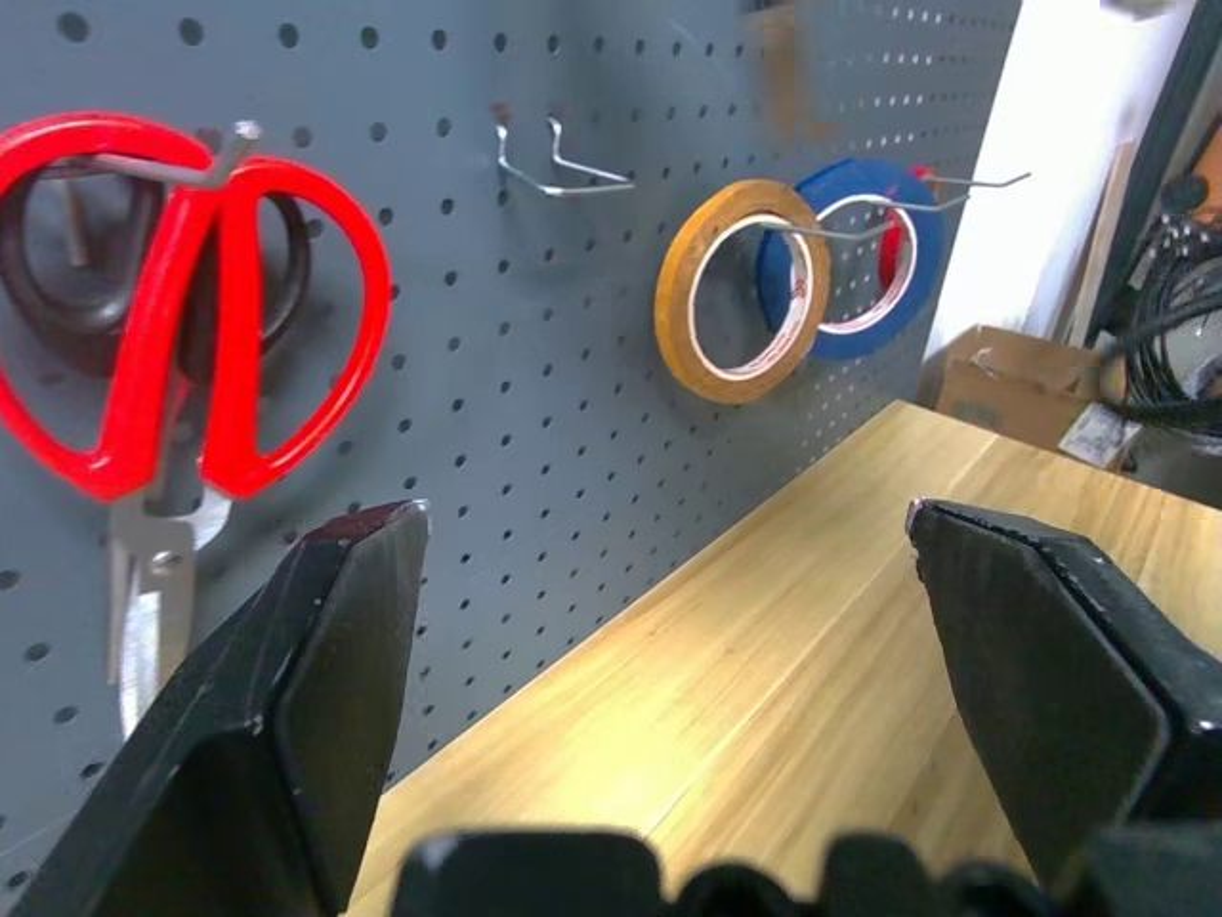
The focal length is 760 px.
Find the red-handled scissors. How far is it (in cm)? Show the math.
Position in the image: (111, 469)
Opposite edges: (80, 488), (356, 203)
Size in pixels = sqrt((356 - 80)^2 + (488 - 203)^2) = 397 px
True size: about 8.8 cm
Depth = focal length * true size / size in pixels = 760 * 8.8 / 397 = 16.8 cm
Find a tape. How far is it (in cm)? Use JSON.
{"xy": [757, 201], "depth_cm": 33.5}
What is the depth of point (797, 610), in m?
0.452
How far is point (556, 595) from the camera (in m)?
0.385
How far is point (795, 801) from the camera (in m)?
0.346
